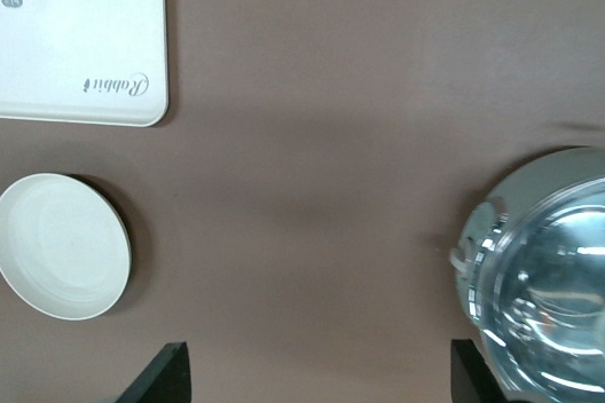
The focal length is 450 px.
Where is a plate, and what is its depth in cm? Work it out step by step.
Pixel: (61, 247)
Edge pixels: (5, 191), (116, 302)
Apparent span = √((116 − 5)² + (302 − 191)²) = 157 px
Real span ≈ 20.1 cm
Depth = focal length × real span ÷ apparent span = 450 × 20.1 ÷ 157 = 57.6 cm
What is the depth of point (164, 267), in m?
0.574
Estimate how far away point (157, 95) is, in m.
0.519
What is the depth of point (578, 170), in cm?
38.3
